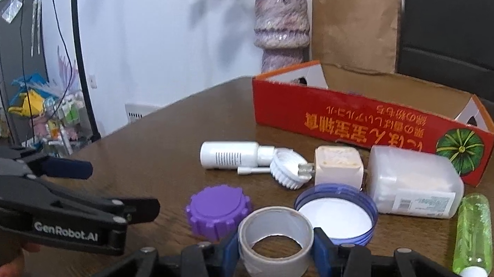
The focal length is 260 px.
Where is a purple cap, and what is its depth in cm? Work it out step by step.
Position in the image: (218, 210)
Endpoints: (190, 228), (243, 192)
Span in pixels = √((243 - 190)² + (228 - 192)²) = 64 px
Actual span ≈ 5.3 cm
Depth = focal length · actual span / span in pixels = 260 · 5.3 / 64 = 21.5 cm
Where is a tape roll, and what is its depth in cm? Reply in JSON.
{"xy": [275, 243], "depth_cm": 18.8}
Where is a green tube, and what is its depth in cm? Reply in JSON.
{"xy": [472, 232], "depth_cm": 15.5}
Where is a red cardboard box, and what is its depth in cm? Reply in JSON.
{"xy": [373, 123], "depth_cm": 28.7}
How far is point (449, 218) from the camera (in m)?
0.196
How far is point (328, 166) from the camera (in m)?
0.225
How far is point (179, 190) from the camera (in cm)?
25.1
